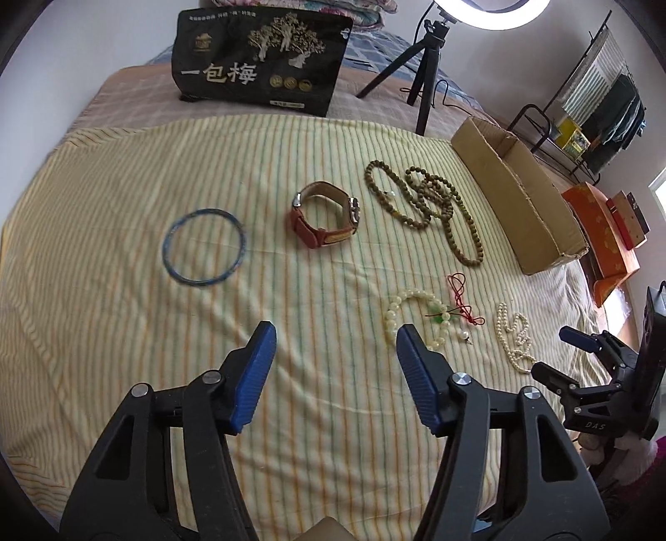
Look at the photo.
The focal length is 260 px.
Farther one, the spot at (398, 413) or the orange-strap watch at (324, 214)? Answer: The orange-strap watch at (324, 214) is more distant.
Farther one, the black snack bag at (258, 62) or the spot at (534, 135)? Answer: The spot at (534, 135) is more distant.
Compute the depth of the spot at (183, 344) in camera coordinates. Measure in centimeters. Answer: I'd say 15.0 centimeters.
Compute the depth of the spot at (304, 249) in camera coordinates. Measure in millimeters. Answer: I'd estimate 208 millimeters.
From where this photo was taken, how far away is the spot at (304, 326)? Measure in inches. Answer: About 7.1 inches from the camera.
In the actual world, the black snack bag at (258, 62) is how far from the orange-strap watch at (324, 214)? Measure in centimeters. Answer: I get 23.0 centimeters.
